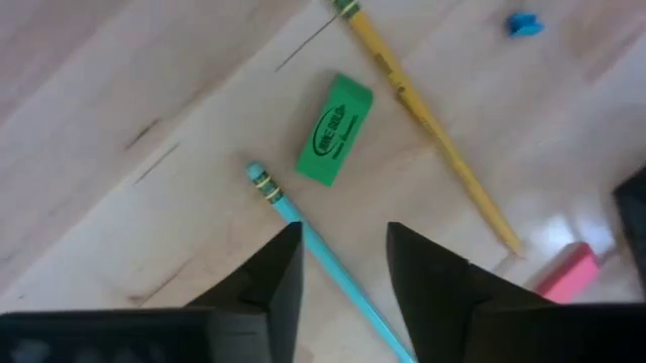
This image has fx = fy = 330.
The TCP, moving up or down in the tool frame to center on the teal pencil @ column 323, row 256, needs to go 3.8cm down.
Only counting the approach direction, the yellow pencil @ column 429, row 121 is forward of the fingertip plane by 6.8cm.
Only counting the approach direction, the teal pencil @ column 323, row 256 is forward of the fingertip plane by 4.5cm.
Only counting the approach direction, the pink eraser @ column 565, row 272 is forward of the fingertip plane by 7.5cm.
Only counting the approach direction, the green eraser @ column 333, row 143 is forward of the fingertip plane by 5.3cm.
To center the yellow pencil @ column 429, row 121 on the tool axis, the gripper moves 4.3cm right and 2.5cm up.
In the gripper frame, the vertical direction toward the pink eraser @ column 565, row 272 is down.
